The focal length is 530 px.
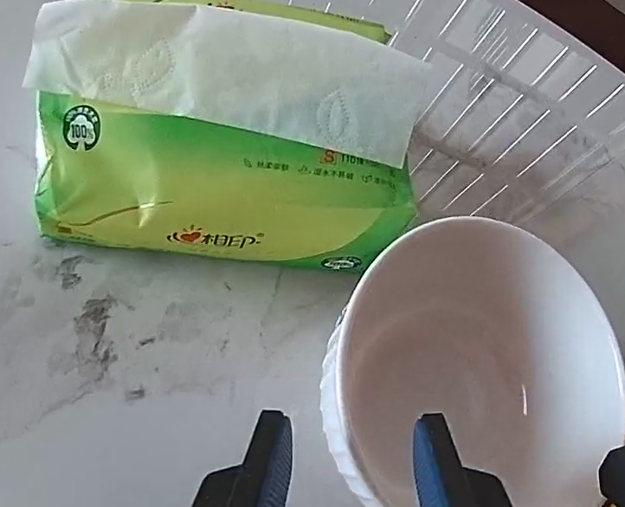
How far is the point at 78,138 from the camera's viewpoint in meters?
0.156

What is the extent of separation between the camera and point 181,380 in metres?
0.186

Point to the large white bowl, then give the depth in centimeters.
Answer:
[477,371], 18.4 centimeters

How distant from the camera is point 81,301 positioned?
0.613ft

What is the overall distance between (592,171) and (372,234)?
0.206 metres

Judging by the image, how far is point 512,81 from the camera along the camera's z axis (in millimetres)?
314

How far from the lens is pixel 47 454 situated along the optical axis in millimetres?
161

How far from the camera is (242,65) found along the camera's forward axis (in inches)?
6.24

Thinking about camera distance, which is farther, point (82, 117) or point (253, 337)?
point (253, 337)

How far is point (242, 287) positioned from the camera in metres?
0.208

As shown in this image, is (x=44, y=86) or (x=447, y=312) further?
(x=447, y=312)

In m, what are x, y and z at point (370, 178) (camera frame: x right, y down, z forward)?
(0.019, -0.025, 0.171)

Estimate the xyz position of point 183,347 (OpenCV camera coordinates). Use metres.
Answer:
(-0.048, 0.035, 0.192)

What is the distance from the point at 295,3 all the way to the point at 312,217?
174 millimetres

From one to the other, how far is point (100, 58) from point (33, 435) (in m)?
0.130

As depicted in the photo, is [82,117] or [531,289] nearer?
[82,117]

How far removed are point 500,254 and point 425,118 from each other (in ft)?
0.404

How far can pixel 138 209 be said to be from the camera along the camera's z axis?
0.537 ft
